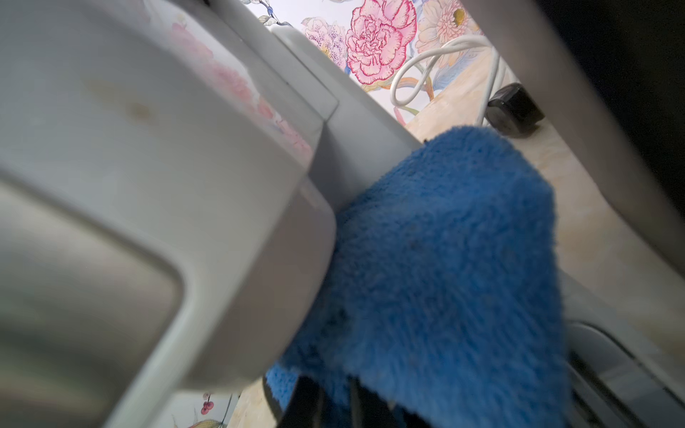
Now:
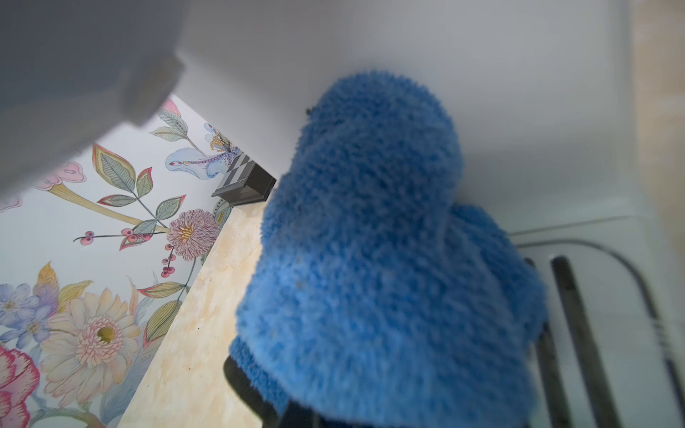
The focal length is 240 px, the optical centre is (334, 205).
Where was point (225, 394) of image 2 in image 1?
out of view
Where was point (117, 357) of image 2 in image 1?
out of view
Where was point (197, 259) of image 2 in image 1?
[235, 392]
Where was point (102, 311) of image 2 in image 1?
out of view
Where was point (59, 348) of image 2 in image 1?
out of view
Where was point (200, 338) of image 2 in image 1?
out of view
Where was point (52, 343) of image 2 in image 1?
out of view
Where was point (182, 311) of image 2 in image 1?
out of view
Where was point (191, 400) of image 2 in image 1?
out of view
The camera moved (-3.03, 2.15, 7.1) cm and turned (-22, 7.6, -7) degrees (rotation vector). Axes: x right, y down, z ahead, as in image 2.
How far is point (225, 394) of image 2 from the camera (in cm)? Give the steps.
In image 1: out of view, so can't triangulate
Estimated depth ≈ 20.4 cm
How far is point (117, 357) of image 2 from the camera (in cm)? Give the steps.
In image 1: out of view, so can't triangulate
Estimated depth ≈ 37.6 cm
